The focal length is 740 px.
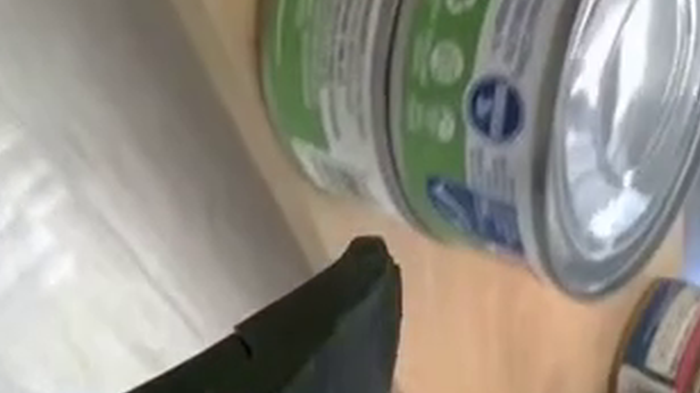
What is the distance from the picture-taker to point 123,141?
0.188 metres

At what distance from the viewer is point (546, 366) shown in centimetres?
28.7

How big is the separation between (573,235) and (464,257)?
0.341ft

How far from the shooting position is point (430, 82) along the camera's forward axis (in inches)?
4.48

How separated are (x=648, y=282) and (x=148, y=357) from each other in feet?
0.821

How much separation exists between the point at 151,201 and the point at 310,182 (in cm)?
5.3

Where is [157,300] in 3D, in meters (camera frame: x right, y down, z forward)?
(-0.049, 0.027, 0.210)

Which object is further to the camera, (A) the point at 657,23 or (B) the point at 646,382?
(B) the point at 646,382

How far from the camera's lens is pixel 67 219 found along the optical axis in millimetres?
184

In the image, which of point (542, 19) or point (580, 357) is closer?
point (542, 19)

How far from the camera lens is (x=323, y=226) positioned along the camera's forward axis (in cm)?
17.2

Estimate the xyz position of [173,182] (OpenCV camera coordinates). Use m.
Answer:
(-0.044, -0.004, 0.202)

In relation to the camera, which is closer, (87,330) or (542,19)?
(542,19)

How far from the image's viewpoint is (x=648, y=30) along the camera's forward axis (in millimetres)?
111

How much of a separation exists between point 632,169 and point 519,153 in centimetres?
2.9

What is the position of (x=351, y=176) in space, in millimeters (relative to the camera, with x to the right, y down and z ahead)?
(1, -4, 139)

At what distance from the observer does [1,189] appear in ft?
0.563

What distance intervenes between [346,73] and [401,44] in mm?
12

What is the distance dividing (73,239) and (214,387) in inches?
5.09

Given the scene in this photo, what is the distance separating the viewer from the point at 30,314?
0.609 feet

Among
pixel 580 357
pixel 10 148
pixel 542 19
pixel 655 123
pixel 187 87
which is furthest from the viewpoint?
pixel 580 357

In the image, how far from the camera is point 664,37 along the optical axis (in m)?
0.115

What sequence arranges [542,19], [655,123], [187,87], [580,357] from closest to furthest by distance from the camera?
[542,19], [655,123], [187,87], [580,357]
